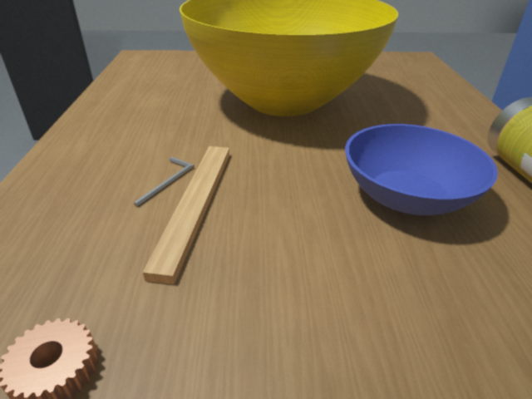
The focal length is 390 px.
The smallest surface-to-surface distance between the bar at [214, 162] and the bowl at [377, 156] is 0.114 metres.
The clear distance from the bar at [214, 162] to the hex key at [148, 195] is 0.007 metres.
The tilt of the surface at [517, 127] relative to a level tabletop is 62°.
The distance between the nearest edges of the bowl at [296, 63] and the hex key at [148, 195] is 0.103 metres.
